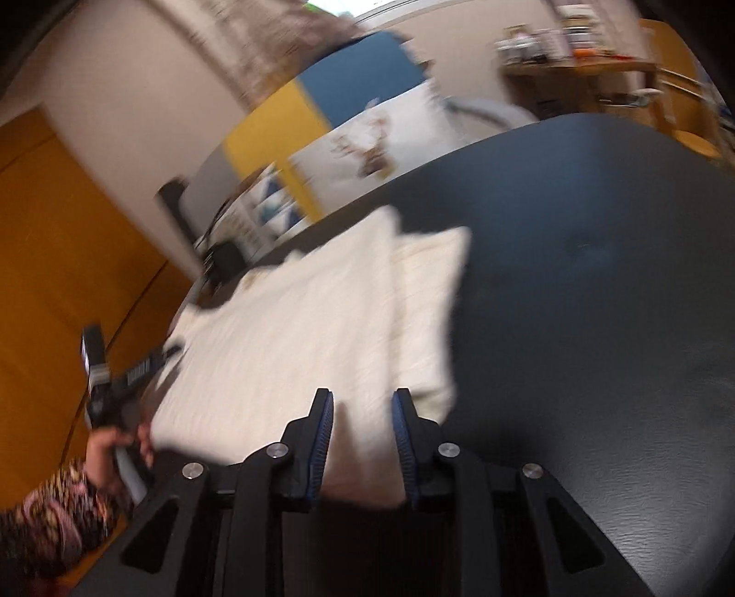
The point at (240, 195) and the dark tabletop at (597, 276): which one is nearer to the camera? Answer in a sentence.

It's the dark tabletop at (597, 276).

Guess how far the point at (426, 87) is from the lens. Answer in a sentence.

That's 59.7cm.

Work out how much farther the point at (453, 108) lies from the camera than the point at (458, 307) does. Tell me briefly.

43.3cm more distance.

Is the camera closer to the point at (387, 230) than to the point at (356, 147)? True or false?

true

